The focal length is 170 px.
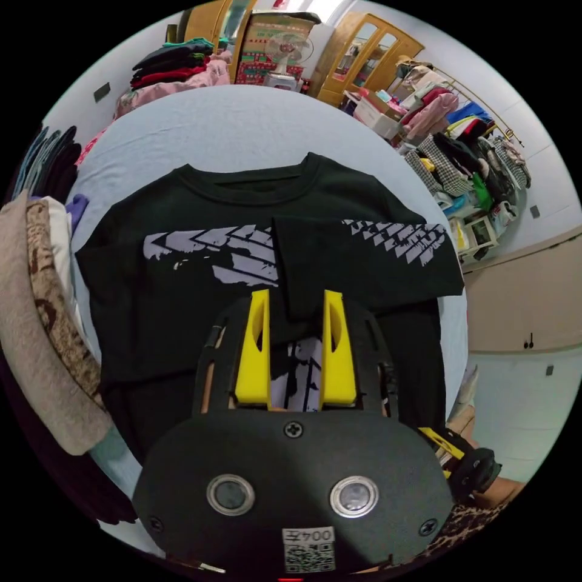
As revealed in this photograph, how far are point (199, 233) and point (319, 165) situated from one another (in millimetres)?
217

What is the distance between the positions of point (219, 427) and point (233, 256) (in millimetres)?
165

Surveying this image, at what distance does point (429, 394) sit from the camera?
0.793 ft

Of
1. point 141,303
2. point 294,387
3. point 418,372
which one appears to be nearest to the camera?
point 141,303

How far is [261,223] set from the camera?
0.196 meters

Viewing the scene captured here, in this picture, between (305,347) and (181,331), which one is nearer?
(181,331)

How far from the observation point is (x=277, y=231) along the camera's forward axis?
0.192 metres

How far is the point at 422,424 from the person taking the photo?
0.753 ft

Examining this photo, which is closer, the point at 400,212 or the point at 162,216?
the point at 162,216

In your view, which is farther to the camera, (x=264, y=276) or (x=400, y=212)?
(x=400, y=212)

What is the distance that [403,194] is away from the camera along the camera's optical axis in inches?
11.80

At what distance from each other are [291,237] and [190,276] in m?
0.122

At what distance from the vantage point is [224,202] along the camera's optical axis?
0.188 m

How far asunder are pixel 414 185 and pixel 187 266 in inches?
21.23

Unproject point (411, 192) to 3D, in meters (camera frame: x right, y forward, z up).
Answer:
(0.293, 0.314, 0.257)

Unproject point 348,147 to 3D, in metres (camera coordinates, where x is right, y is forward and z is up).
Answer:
(0.123, 0.276, 0.326)

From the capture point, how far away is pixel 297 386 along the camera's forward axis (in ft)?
0.605

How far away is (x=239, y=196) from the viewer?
0.195 meters

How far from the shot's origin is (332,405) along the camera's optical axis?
0.060 m

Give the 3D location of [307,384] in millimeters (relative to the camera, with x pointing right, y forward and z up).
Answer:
(17, 187, -104)

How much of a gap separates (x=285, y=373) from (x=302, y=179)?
26.7 centimetres

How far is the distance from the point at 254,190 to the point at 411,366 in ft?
1.200

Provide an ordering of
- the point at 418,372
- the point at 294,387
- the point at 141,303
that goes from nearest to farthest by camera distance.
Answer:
the point at 141,303
the point at 294,387
the point at 418,372
